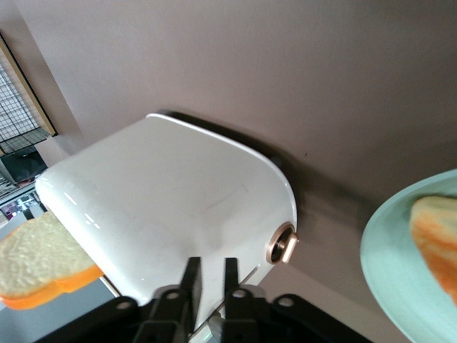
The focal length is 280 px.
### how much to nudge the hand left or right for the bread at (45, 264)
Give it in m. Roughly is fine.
left 0.13

